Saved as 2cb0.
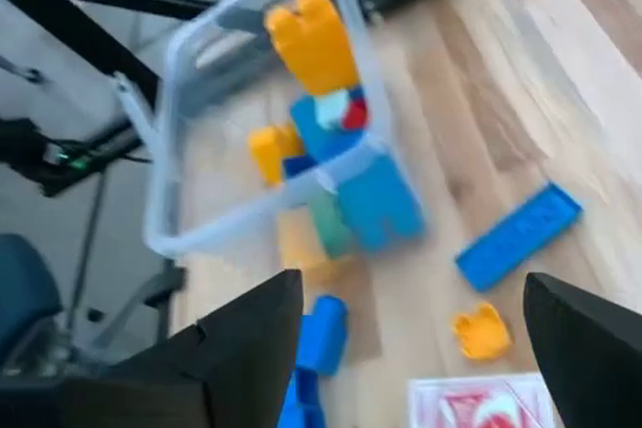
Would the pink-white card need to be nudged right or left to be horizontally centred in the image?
left
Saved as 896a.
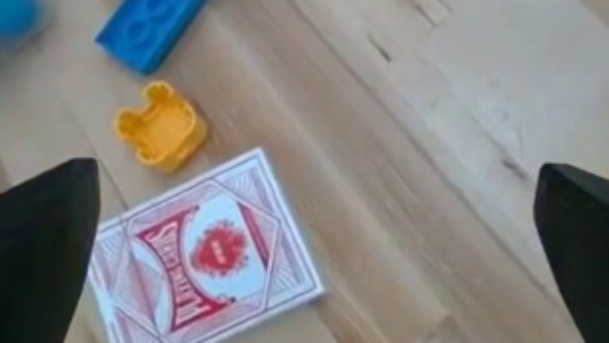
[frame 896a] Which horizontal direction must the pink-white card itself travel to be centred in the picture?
right
